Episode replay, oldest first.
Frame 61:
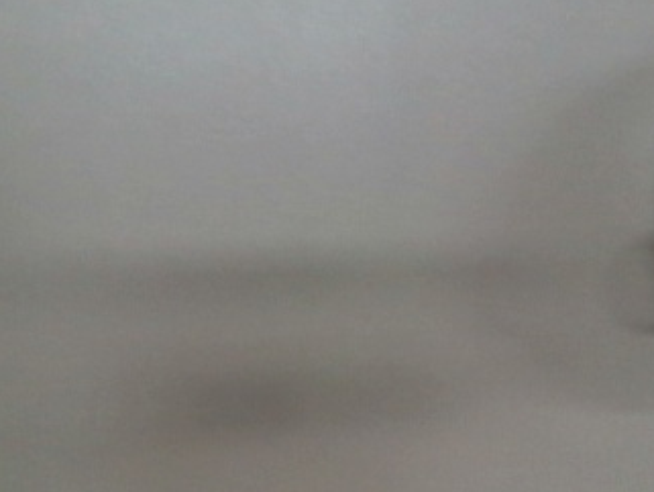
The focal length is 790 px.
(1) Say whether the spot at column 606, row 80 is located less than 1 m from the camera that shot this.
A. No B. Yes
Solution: B
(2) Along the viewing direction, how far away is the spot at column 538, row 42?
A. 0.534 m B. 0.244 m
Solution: A
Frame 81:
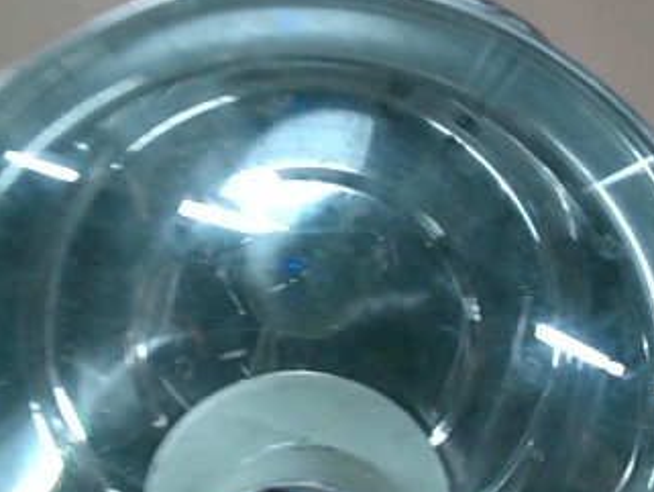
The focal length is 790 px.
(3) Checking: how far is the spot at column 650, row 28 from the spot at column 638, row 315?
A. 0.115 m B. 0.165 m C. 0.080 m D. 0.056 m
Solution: B
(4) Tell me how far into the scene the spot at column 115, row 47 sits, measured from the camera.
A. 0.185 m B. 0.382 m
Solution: A
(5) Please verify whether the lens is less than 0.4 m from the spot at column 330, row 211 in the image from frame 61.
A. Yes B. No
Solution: B
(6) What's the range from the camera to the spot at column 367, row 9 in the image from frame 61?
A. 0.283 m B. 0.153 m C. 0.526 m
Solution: C
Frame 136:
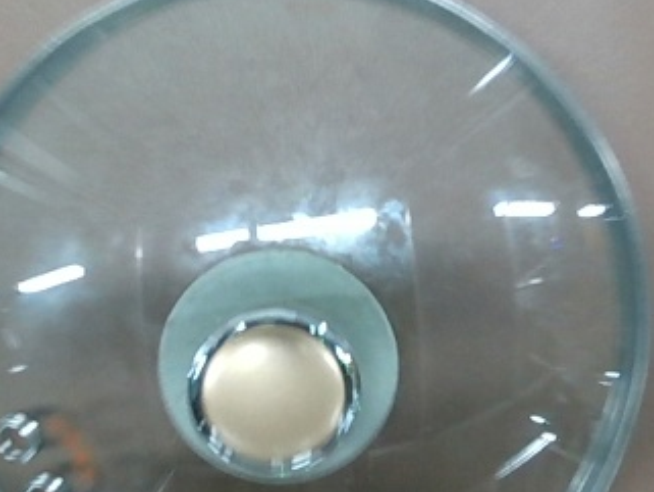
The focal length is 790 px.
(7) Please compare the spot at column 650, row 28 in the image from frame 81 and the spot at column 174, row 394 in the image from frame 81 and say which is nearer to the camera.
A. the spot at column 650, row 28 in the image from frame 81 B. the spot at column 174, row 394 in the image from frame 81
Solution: B
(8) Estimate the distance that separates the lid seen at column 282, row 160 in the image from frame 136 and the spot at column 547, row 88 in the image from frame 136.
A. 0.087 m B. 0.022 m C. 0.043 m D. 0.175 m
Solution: A
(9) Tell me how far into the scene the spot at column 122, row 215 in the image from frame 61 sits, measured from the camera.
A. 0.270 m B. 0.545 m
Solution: B
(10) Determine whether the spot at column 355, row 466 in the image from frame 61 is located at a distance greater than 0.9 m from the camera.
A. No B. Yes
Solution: A
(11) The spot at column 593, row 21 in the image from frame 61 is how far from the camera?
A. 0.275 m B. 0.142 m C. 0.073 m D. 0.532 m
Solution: D
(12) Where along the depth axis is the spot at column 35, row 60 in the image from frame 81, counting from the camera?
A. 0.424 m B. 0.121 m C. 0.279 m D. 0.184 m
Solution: D
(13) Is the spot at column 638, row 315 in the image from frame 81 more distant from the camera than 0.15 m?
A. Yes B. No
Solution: A
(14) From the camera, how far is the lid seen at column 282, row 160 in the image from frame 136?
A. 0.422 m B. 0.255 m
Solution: B
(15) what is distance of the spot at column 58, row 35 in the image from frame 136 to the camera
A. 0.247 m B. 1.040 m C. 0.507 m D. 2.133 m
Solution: A
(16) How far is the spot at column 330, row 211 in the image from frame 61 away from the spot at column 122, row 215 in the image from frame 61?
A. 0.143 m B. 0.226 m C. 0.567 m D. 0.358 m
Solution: A
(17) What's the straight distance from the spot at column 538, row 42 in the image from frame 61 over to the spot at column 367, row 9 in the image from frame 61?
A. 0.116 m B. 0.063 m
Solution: A
